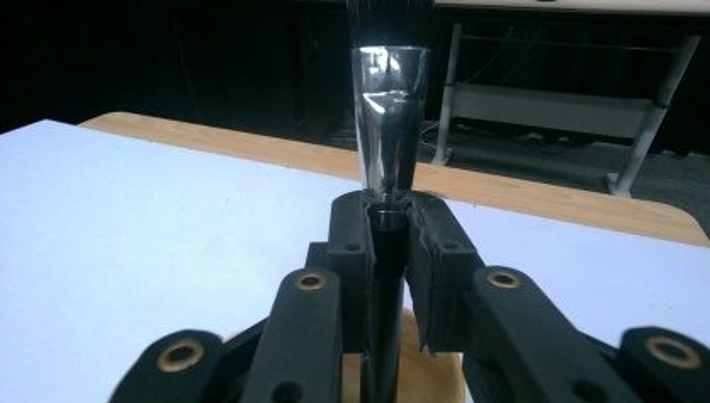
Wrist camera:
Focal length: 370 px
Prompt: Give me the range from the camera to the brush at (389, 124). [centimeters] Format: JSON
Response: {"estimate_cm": 7.8}

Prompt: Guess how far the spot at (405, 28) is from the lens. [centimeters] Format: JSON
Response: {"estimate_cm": 7.4}

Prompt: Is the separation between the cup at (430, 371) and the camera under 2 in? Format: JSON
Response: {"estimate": false}

